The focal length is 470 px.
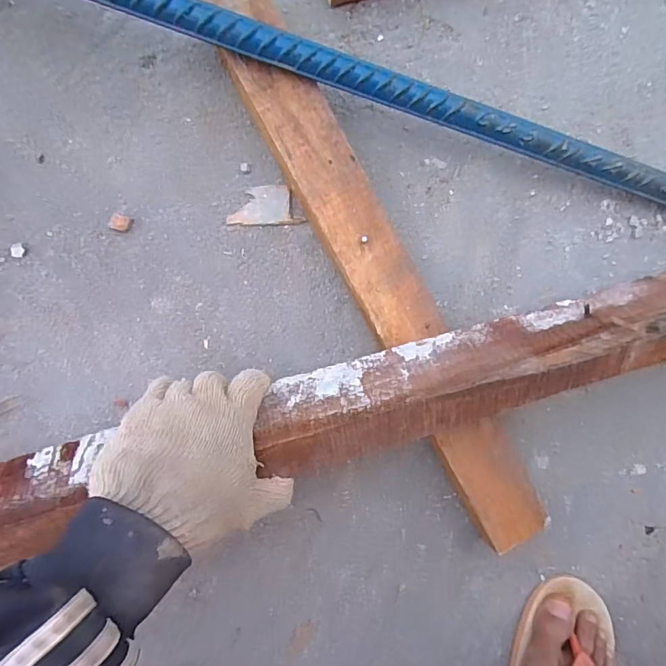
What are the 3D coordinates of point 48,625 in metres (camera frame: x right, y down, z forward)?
(-0.124, 0.127, 0.205)

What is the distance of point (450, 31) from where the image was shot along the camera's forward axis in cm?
42.3

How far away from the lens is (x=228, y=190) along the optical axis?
0.406 m

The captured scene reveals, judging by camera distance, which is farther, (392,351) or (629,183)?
(629,183)

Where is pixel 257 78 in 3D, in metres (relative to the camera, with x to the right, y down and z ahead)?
(-0.060, -0.201, 0.372)

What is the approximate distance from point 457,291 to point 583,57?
245mm

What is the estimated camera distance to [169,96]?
1.309 feet

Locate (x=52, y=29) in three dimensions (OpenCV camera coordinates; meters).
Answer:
(-0.226, -0.245, 0.381)

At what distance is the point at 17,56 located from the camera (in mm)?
381

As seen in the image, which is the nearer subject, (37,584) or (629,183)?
(37,584)

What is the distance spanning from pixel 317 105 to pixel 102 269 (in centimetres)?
22.2

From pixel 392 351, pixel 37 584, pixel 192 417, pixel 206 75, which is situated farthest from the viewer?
pixel 206 75

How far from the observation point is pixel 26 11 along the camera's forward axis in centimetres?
37.9

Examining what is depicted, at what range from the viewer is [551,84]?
432mm

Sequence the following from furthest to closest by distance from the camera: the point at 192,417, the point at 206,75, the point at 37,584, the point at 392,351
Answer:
the point at 206,75, the point at 392,351, the point at 192,417, the point at 37,584

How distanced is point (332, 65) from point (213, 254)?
17.6 centimetres

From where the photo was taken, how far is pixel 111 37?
388 millimetres

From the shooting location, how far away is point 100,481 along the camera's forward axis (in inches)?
11.04

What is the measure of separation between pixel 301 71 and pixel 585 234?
28.9 centimetres

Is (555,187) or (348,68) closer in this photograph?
(348,68)

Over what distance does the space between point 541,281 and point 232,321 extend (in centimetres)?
28.4

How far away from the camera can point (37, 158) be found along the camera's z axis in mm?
384

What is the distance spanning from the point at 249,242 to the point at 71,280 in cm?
15.0
